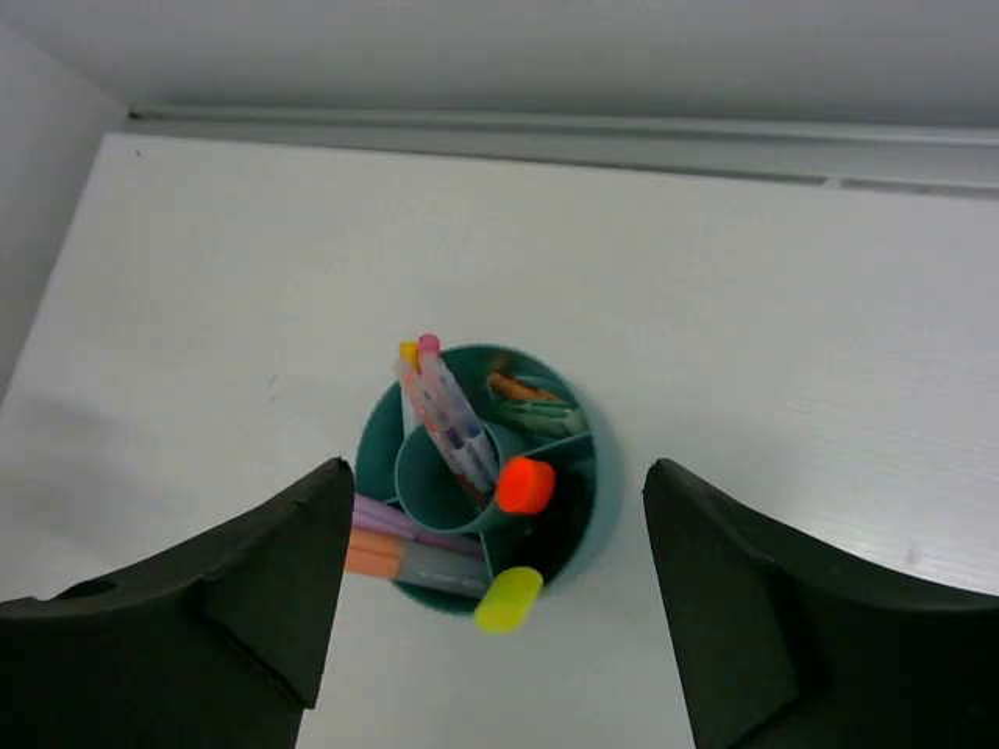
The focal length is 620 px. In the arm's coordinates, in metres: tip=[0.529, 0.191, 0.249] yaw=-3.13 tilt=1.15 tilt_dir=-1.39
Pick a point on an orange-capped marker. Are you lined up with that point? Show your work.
Orange-capped marker: pixel (525, 487)
Spot straight below the gripper: (658, 517)
Offset right in the picture ≈ -0.041 m
Offset up in the picture ≈ 0.009 m
Picture right, in the arm's axes = (cos(yaw), sin(yaw)) = (cos(-3.13), sin(-3.13)) = (-1.000, -0.012)
Picture up, in the arm's axes = (-sin(yaw), cos(yaw)) = (0.012, -1.000)
Move = offset right × picture right + offset up × picture up = -0.041 × (-1.000, -0.012) + 0.009 × (0.012, -1.000) = (0.041, -0.009) m
Goal = tip + move = (0.529, 0.191) + (0.041, -0.009) = (0.570, 0.182) m
Length of the move = √(0.041² + (-0.009)²) = 0.042 m
Lined up (within 0.02 m)? 0.042 ≥ 0.02, so no
